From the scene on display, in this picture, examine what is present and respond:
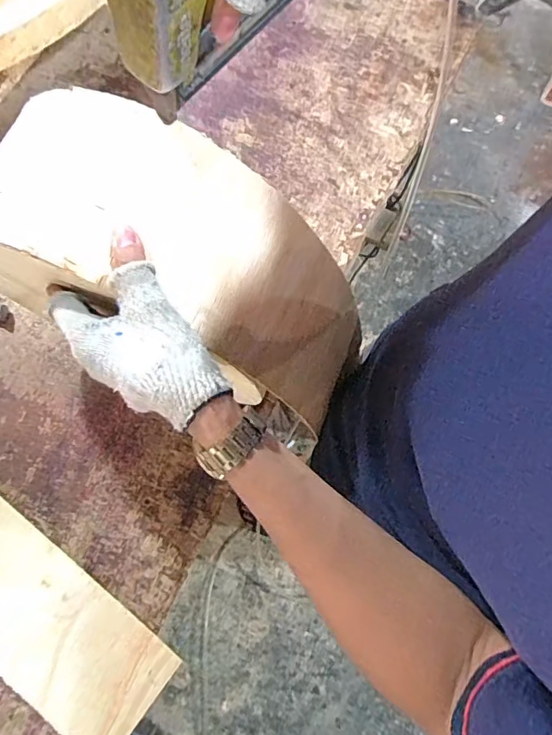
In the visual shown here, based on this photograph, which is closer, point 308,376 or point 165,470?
point 308,376

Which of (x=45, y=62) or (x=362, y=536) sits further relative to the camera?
(x=45, y=62)

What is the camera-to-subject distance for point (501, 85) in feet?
5.20

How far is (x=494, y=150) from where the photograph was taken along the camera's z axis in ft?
5.05

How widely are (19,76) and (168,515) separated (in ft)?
2.25

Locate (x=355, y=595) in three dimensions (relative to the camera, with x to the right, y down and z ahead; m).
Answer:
(0.051, 0.146, 0.325)

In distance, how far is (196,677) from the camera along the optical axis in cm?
120.6

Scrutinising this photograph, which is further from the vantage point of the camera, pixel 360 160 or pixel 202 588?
pixel 202 588

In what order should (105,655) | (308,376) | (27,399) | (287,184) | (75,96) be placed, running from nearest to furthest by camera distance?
(75,96)
(308,376)
(105,655)
(27,399)
(287,184)

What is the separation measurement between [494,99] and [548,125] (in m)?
0.18

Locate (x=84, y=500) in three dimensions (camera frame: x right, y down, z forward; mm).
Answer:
(-234, 162, 593)

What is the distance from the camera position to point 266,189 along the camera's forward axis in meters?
0.38

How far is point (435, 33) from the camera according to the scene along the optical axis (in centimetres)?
76.1

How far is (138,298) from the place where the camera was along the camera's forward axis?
0.31 metres

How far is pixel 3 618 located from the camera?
54.6cm

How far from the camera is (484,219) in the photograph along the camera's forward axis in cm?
148.4

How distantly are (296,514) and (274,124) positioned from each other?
0.61 m

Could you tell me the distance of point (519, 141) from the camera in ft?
5.06

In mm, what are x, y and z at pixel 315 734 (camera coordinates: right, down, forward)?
(91, 868, 1207)

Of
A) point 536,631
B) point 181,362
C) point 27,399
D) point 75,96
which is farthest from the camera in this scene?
point 27,399

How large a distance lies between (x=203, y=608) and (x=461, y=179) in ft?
4.72

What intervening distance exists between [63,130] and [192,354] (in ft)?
0.66

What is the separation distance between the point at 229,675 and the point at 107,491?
34.03 inches
